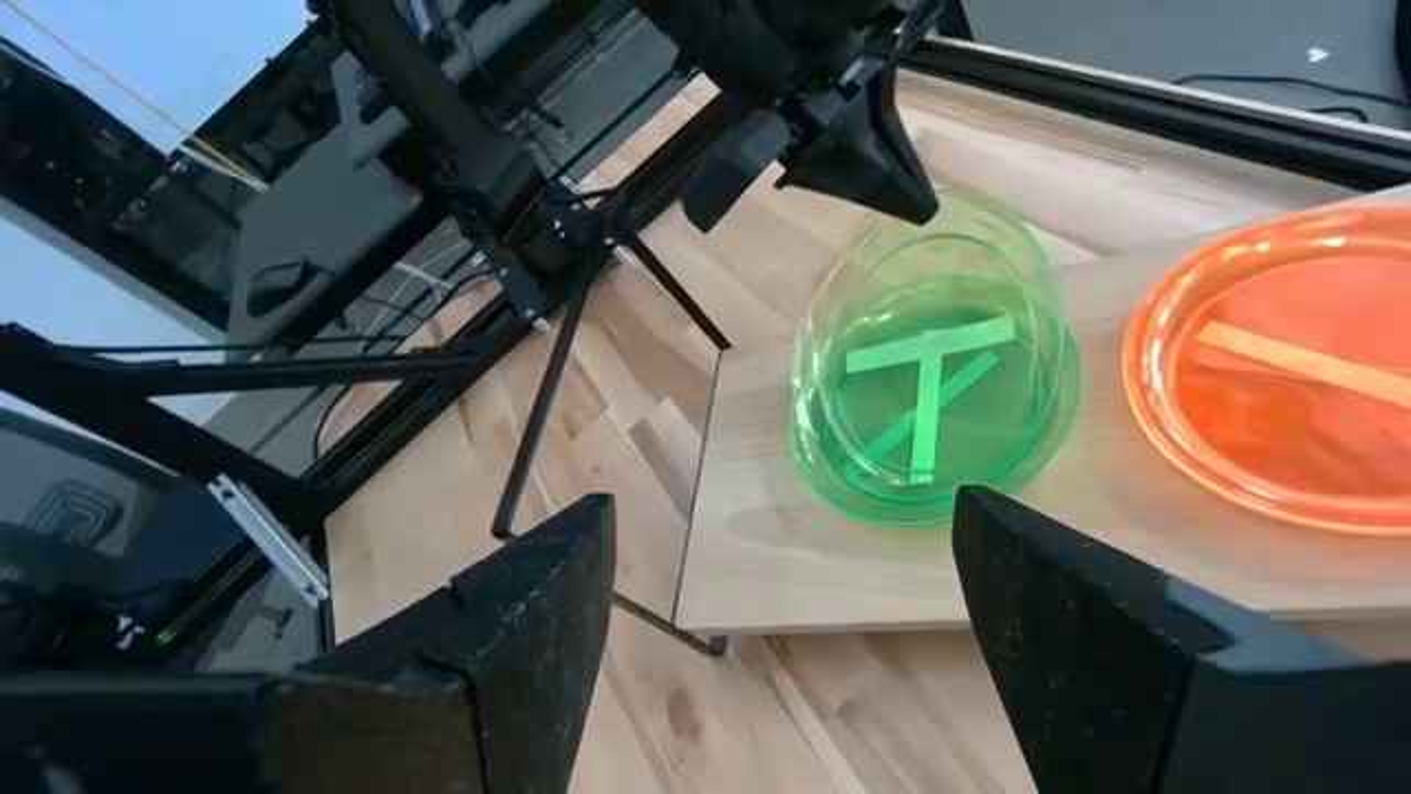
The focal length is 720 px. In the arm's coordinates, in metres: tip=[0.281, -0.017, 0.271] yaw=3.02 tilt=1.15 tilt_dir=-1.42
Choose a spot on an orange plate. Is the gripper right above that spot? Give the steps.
Orange plate: pixel (1266, 353)
Going straight down, the gripper lands: below the picture
Offset right in the picture ≈ 0.132 m
Offset up in the picture ≈ 0.167 m
Picture right, in the arm's axes = (cos(yaw), sin(yaw)) = (cos(3.02), sin(3.02)) = (-0.993, 0.121)
Picture up, in the arm's axes = (-sin(yaw), cos(yaw)) = (-0.121, -0.993)
Move = offset right × picture right + offset up × picture up = 0.132 × (-0.993, 0.121) + 0.167 × (-0.121, -0.993) = (-0.151, -0.150) m
Goal = tip + move = (0.281, -0.017) + (-0.151, -0.150) = (0.130, -0.167) m
Length of the move = √((-0.151)² + (-0.150)²) = 0.213 m
Lined up (within 0.02 m)? 0.213 ≥ 0.02, so no
